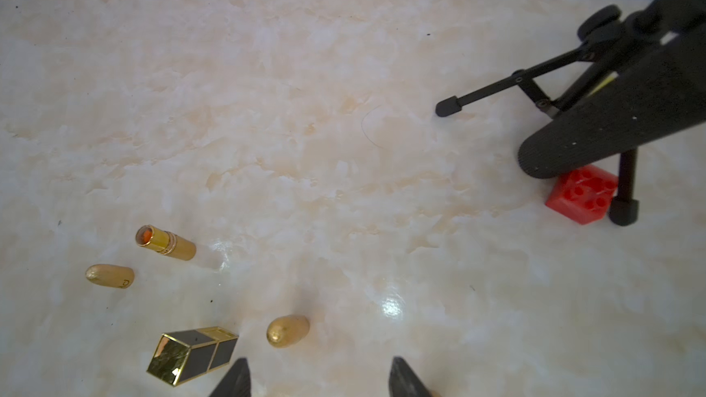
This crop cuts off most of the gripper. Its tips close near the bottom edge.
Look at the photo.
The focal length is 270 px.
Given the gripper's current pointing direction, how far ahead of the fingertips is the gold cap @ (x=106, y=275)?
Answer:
13.2 centimetres
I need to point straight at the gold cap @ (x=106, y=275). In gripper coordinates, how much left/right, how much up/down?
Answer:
18.9 centimetres left, 5.9 centimetres down
